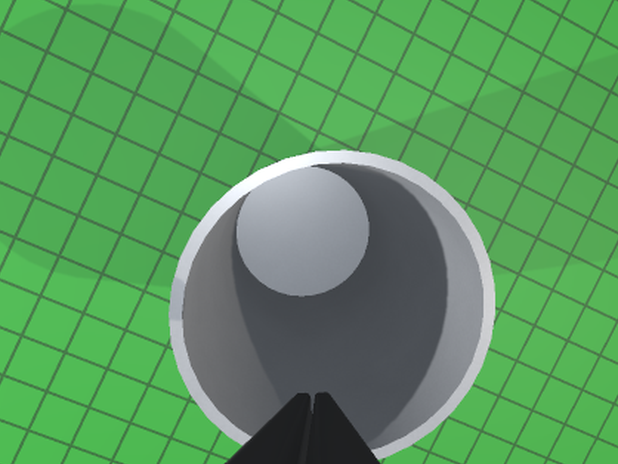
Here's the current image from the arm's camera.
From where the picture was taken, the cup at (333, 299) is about 29 cm away.
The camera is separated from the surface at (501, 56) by 29 cm.
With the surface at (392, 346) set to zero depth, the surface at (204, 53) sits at 5 cm.
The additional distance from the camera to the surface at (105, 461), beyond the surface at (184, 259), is 12 cm.
